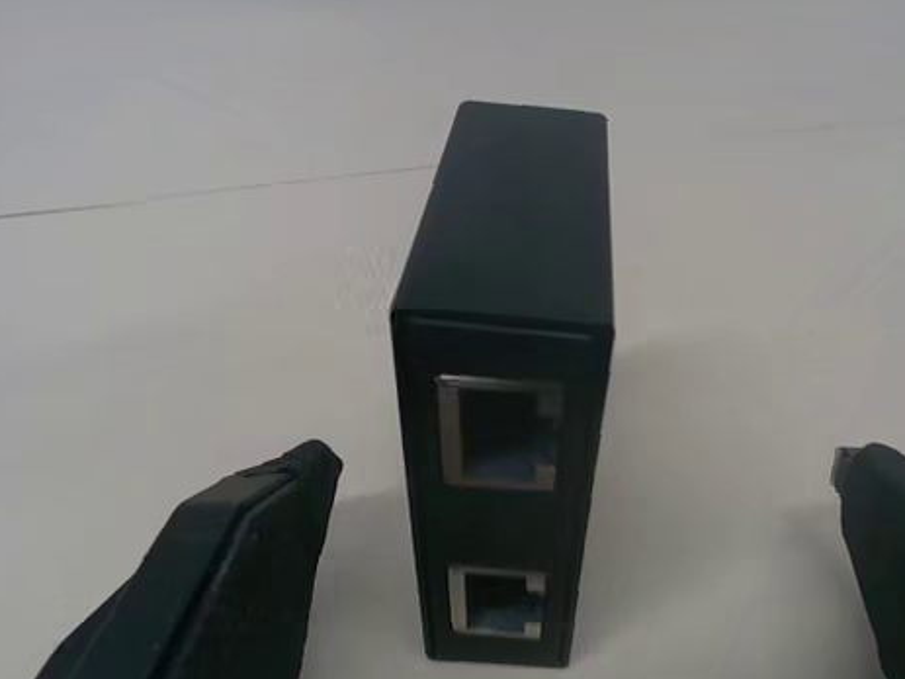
How wide does the hand have to open to take the small black box? Answer: Approximately 0.8 inches
how big is the small black box lengthwise Answer: Approximately 2.9 inches
